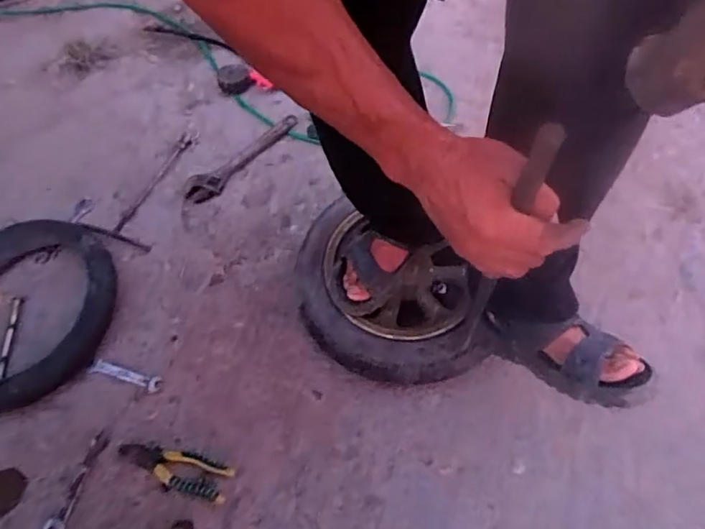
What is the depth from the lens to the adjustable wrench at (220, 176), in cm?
115.9
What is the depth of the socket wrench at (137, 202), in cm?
113.1
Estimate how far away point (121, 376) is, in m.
0.934
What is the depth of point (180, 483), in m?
0.837
